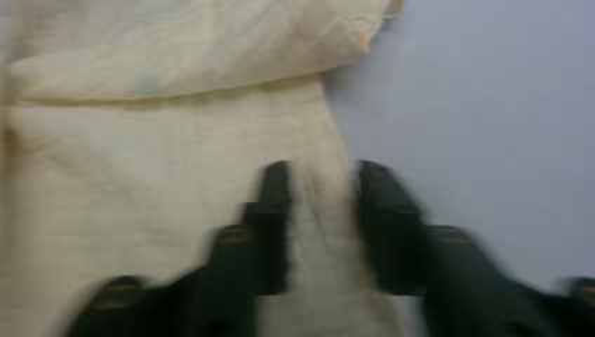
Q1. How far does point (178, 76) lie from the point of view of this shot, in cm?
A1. The depth is 14.3 cm.

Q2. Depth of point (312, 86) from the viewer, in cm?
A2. The camera is 14.9 cm from point (312, 86).

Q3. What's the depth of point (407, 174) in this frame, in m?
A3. 0.135 m, roughly.

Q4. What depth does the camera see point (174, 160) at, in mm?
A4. Roughly 137 mm.

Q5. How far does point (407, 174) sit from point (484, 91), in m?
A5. My estimate is 0.063 m.

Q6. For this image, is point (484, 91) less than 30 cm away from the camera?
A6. yep

